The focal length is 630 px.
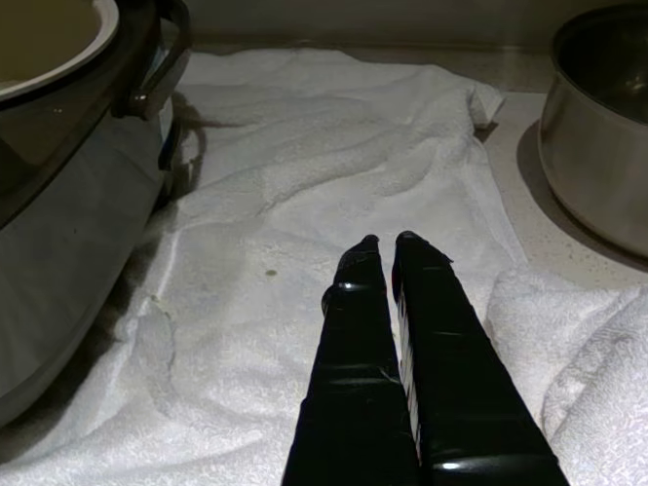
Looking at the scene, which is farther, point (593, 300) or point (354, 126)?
point (354, 126)

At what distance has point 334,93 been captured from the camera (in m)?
0.633

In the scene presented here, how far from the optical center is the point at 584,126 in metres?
0.410

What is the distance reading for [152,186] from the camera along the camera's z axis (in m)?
0.424

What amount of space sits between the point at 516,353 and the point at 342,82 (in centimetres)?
38.0

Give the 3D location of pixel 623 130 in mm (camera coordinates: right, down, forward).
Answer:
(186, -70, 387)

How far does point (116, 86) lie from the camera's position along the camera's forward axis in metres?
0.359

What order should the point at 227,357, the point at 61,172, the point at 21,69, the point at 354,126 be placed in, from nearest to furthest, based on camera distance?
the point at 61,172 < the point at 227,357 < the point at 21,69 < the point at 354,126

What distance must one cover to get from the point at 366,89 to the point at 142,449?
1.357ft

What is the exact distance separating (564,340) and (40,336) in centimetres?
27.7

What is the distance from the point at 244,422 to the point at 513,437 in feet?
0.958

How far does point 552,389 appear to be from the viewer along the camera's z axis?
326mm

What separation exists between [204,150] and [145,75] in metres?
0.166

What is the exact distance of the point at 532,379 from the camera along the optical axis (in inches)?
13.25

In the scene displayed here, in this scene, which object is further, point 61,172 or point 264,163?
point 264,163

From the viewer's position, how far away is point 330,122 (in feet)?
1.935

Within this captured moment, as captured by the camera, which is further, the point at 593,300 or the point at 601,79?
the point at 601,79

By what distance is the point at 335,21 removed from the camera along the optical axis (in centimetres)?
69.7

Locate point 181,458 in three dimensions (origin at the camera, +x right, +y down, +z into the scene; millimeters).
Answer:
(-76, 115, 329)

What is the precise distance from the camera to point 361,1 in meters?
0.676

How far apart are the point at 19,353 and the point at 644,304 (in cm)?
31.4

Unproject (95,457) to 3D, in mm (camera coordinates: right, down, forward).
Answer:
(-121, 114, 328)

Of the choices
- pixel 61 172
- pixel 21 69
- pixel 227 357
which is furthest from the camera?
pixel 21 69
